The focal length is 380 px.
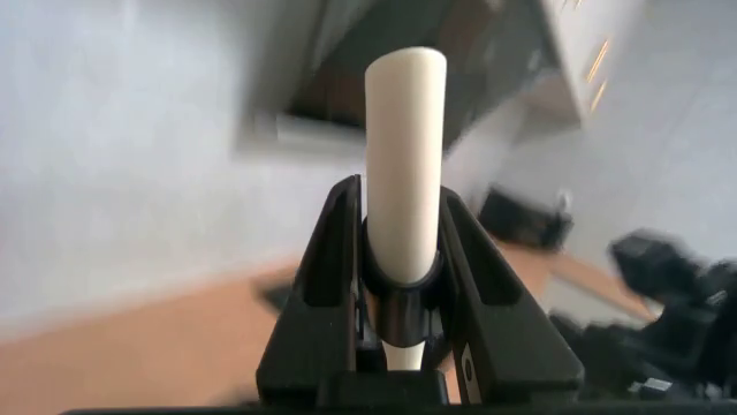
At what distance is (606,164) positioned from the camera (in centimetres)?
203.1

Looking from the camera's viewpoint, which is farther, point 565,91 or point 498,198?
point 498,198

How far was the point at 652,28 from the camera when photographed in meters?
1.884

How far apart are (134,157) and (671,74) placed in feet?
7.674

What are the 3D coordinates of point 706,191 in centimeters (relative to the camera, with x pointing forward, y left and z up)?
(177.1, -162.1, 9.5)

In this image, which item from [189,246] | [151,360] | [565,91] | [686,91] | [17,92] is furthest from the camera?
[686,91]

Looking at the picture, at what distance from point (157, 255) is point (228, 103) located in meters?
0.327

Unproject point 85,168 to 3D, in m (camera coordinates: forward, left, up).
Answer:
(0.544, 0.418, 0.063)

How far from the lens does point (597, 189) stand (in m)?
2.060

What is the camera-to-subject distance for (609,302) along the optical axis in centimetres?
163.7

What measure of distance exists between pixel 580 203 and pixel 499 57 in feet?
4.892

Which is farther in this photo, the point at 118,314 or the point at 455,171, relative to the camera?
the point at 455,171

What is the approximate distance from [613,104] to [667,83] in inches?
9.43

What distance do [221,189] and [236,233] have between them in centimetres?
14.1

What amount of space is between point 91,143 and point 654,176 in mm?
2314

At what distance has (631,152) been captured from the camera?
1957 mm

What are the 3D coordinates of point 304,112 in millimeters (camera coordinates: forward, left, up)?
(686, 118, 183)

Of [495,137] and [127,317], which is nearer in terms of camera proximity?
[127,317]

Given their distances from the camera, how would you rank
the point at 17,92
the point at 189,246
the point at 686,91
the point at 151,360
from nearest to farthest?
the point at 17,92
the point at 151,360
the point at 189,246
the point at 686,91

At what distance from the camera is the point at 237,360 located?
656mm

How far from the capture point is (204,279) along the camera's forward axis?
0.842 m

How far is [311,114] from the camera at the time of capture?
70.2 centimetres

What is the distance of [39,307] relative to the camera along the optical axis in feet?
1.928
